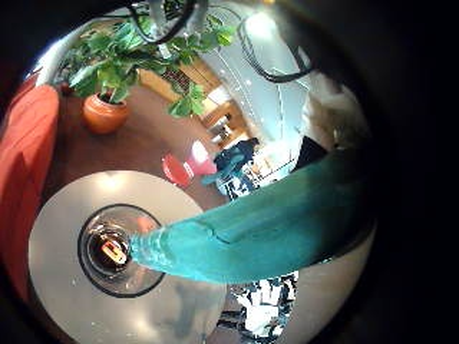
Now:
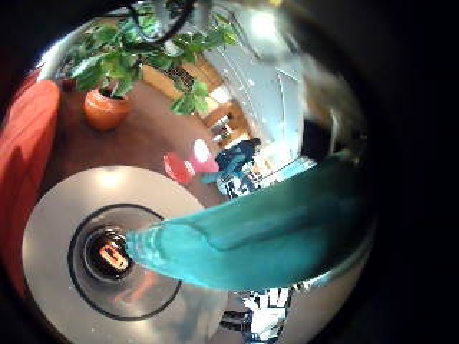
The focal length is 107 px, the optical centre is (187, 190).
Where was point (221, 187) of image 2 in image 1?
[221, 187]
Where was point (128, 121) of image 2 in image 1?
[127, 125]
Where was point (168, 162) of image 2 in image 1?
[167, 164]
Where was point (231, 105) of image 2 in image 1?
[229, 105]
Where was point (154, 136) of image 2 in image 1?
[153, 139]
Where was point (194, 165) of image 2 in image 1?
[192, 167]
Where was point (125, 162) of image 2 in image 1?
[125, 166]
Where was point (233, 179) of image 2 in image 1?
[233, 179]
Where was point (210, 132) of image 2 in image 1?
[209, 133]
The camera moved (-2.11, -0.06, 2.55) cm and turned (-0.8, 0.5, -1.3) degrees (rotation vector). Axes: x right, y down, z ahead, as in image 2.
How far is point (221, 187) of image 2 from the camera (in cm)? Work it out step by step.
Match in image 1: (221, 187)
Lens distortion: small
With the camera's turn undone = (221, 187) rotated by (0.8, -0.5, 1.3) degrees = (220, 186)
Disparity in x = 220 − 221 = -1 px, too small to triangulate
Depth by eye ≈ 309.0 cm
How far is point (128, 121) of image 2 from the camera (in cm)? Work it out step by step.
Match in image 1: (127, 125)
Lens distortion: too large to triangulate
Depth by eye ≈ 160.7 cm
